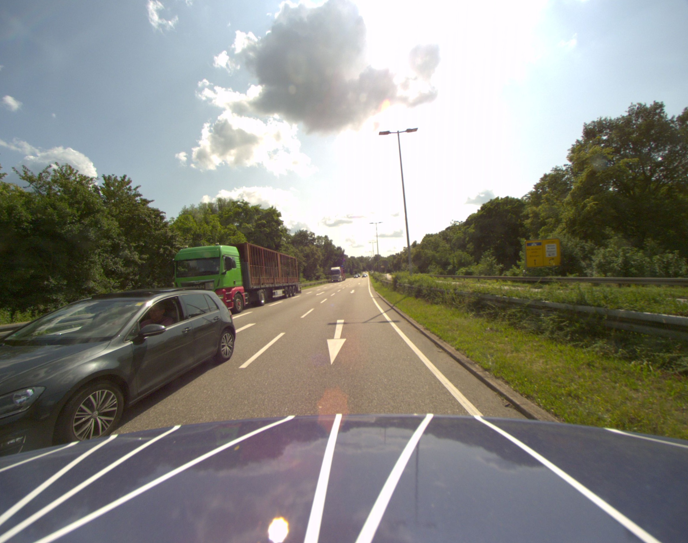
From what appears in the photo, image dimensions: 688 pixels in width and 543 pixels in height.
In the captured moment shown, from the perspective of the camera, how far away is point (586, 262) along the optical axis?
21063mm

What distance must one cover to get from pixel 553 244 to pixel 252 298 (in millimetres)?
23639

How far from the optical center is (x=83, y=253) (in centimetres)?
1266

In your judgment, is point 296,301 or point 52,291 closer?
point 52,291

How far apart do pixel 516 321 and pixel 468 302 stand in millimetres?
2372

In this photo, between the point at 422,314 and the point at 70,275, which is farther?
the point at 70,275

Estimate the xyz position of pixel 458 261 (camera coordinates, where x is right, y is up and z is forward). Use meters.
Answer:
(21.10, 1.82, 50.25)

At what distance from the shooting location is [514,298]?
22.0ft

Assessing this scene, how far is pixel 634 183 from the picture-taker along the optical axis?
87.9ft

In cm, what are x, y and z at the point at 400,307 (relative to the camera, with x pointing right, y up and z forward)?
(247, -161, 1187)

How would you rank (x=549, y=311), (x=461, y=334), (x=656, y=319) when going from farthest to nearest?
(x=461, y=334) → (x=549, y=311) → (x=656, y=319)

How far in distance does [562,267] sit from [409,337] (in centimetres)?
2191

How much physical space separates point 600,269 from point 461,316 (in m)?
17.6

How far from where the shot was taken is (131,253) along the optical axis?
54.3ft

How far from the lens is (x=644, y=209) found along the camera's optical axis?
936 inches

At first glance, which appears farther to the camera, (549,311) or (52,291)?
(52,291)

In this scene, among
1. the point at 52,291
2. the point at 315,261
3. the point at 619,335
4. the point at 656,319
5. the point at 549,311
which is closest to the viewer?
the point at 656,319

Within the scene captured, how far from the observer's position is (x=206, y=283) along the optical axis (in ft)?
39.7

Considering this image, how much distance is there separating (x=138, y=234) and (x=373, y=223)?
115ft

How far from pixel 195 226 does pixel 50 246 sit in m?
16.2

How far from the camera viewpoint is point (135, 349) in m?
3.12

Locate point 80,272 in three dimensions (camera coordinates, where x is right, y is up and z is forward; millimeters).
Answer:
(-12270, -87, 12314)

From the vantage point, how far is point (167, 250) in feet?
58.3
